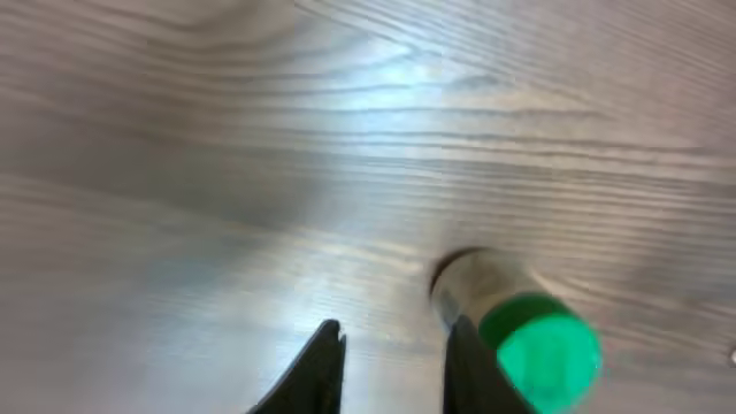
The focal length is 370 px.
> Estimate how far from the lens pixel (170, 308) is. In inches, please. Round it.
9 in.
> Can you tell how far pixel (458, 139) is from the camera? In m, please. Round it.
0.23 m.
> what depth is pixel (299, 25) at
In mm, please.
200 mm.
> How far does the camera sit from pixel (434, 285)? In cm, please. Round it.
26 cm.
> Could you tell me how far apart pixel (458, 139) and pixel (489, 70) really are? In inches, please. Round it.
2 in.
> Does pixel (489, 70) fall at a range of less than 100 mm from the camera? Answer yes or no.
No.
